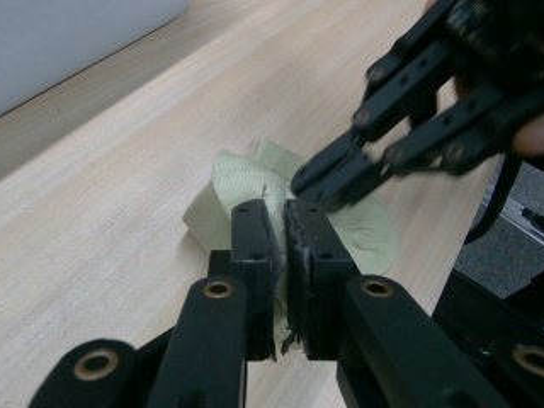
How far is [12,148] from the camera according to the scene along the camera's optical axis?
17.9 cm

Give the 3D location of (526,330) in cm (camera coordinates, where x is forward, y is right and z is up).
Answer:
(44.4, 29.1, -14.6)

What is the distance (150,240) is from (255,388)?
84 mm

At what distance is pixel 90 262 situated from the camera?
0.164 m

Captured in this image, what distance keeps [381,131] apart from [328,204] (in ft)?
0.144

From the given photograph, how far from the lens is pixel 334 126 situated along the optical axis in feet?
0.830

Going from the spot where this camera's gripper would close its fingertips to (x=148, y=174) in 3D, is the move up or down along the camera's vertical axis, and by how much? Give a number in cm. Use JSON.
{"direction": "up", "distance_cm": 2.4}

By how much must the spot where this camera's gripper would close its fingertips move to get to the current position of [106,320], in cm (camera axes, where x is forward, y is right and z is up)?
(4.1, -7.3, -4.3)

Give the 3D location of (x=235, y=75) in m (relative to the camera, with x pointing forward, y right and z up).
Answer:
(0.250, -0.025, 0.088)

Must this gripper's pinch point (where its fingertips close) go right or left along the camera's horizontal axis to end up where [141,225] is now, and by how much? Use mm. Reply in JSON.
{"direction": "left", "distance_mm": 66}

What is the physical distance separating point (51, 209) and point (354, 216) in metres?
0.162

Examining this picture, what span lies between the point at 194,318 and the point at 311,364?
0.129 meters

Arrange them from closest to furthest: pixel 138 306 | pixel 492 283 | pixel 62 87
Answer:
1. pixel 138 306
2. pixel 62 87
3. pixel 492 283

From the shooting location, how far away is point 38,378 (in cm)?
13.7

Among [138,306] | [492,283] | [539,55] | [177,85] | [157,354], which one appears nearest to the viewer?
[157,354]

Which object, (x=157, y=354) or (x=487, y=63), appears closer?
(x=157, y=354)

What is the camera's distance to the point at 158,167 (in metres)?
0.199

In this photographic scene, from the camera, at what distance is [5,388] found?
0.435ft

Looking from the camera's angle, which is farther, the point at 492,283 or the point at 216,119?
the point at 492,283

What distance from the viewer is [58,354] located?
5.64 inches

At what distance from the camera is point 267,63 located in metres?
0.265

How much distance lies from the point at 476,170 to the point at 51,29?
0.278 meters

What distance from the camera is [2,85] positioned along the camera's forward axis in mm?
168

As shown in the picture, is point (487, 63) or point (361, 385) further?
point (487, 63)

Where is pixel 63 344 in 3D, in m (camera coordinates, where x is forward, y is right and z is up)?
(0.145, -0.086, -0.058)

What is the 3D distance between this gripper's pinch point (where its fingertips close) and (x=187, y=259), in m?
0.080
